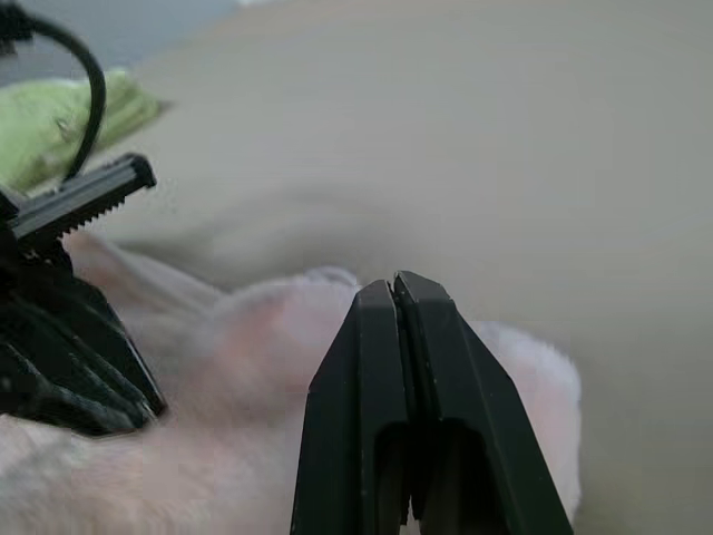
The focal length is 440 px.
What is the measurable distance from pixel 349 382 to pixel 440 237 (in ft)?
0.44

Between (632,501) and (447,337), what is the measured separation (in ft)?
0.23

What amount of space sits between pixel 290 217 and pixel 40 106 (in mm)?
364

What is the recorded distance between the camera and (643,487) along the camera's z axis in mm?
101

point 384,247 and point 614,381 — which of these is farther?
point 384,247

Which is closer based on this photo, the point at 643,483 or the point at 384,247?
the point at 643,483

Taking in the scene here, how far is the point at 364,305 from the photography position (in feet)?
0.26

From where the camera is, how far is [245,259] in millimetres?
221

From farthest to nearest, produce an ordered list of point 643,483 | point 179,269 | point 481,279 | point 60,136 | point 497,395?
point 60,136
point 179,269
point 481,279
point 643,483
point 497,395

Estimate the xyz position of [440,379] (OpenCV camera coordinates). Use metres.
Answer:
(0.013, 0.016, 0.063)

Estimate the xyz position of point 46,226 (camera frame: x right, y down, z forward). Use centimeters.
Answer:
(-9.4, -1.2, 13.5)

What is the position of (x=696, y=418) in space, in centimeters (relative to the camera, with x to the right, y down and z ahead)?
(8.9, 3.9, 11.1)

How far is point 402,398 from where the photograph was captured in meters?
0.06

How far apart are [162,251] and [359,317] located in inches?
8.12

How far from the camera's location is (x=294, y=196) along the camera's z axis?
0.26 m

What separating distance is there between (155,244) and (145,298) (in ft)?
0.19

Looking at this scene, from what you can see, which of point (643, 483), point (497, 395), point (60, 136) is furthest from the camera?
point (60, 136)

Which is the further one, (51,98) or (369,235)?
(51,98)

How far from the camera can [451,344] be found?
69mm

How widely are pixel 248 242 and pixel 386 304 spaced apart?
6.53 inches

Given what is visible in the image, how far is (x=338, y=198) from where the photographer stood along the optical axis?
239 mm

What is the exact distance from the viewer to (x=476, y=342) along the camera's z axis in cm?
7.1

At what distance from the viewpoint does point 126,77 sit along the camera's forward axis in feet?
1.47
